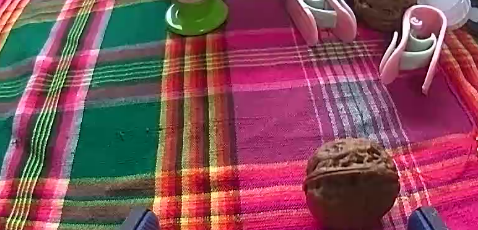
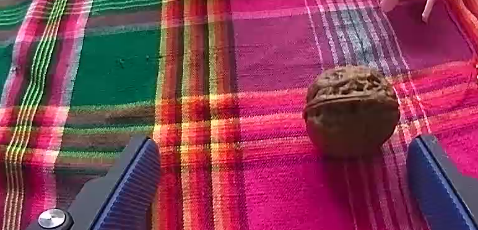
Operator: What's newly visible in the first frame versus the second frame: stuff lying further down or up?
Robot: up
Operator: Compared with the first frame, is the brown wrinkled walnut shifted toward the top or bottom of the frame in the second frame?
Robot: top
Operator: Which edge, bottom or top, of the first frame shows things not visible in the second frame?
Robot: top
